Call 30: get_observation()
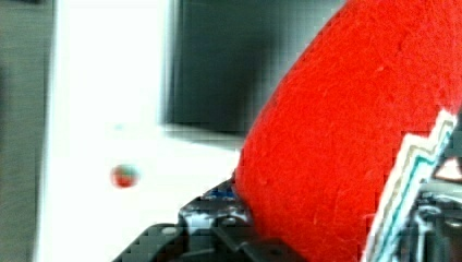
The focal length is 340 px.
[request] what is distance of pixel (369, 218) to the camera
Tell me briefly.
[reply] Approximately 0.112 m.
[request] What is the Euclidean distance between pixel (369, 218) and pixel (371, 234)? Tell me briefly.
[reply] The distance is about 0.006 m.
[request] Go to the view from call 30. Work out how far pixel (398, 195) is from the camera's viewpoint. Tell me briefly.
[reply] About 0.113 m.
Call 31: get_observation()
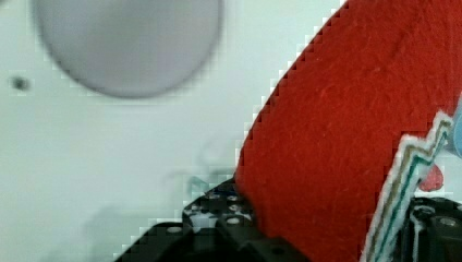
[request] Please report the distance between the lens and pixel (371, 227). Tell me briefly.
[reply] It's 0.118 m away.
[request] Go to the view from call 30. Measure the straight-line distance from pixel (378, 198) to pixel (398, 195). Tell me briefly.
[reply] ~0.007 m
